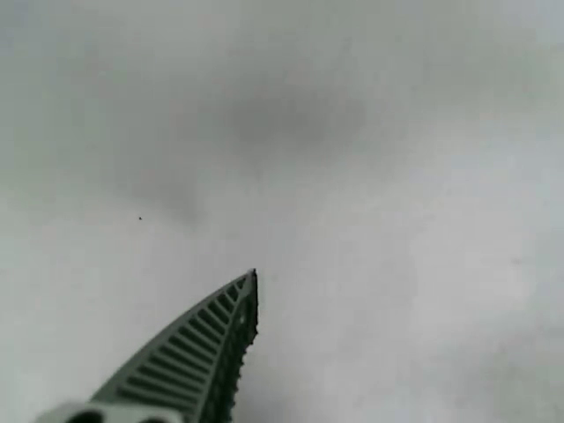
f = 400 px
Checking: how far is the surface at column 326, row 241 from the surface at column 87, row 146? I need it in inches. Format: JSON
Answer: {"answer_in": 3.6}
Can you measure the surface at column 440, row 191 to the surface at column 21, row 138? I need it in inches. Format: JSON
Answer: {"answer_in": 5.9}
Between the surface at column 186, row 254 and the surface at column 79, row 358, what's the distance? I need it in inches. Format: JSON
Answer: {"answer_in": 2.4}
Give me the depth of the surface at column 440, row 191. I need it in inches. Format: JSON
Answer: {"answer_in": 5.7}
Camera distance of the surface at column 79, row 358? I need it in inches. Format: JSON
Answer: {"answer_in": 6.2}
